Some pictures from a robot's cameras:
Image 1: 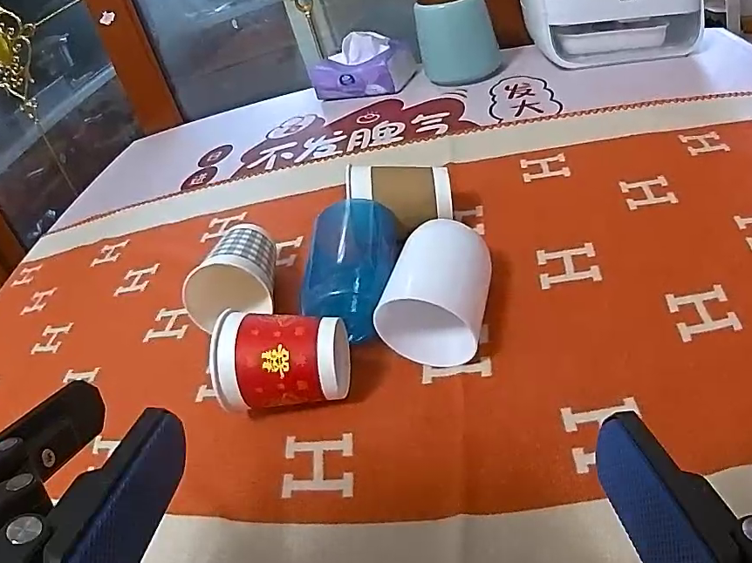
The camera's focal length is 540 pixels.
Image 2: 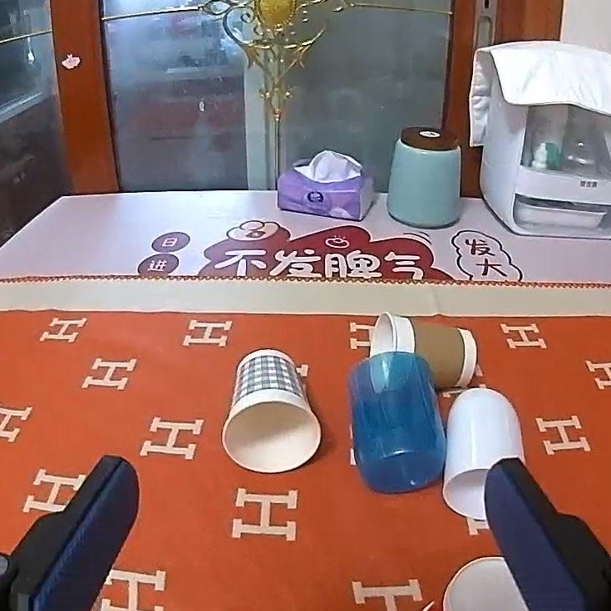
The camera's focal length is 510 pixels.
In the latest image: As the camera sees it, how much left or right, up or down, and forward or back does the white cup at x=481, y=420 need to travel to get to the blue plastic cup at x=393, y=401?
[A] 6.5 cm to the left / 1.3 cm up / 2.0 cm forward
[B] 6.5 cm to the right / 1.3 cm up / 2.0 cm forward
[A]
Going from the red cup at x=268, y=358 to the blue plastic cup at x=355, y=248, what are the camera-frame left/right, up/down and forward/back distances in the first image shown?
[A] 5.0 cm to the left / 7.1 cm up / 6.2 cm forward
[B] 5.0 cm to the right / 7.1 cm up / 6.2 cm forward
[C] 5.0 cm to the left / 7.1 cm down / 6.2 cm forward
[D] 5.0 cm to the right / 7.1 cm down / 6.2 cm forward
[B]
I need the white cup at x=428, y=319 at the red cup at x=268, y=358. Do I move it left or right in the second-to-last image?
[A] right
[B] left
[B]
